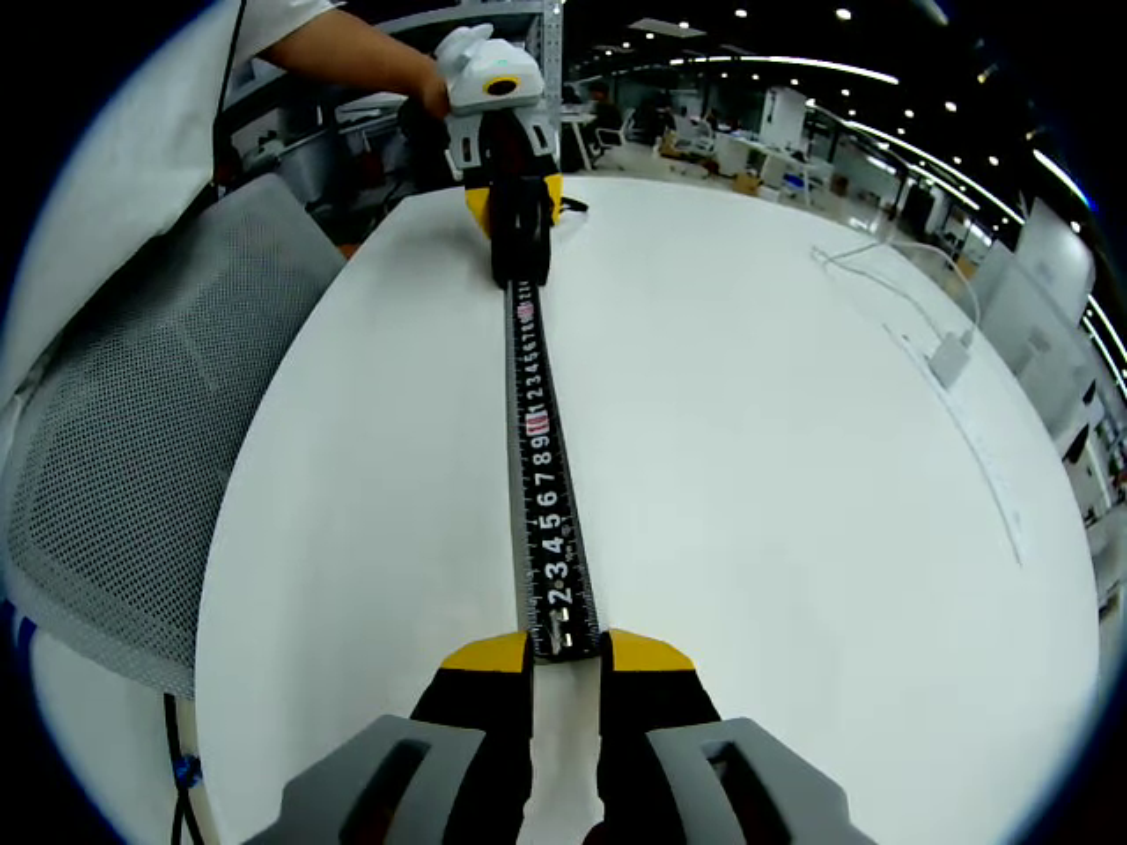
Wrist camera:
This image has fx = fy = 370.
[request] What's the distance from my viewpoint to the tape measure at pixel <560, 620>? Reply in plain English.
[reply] Around 0.118m.
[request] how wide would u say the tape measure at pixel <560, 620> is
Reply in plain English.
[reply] It's about 0.025m across.
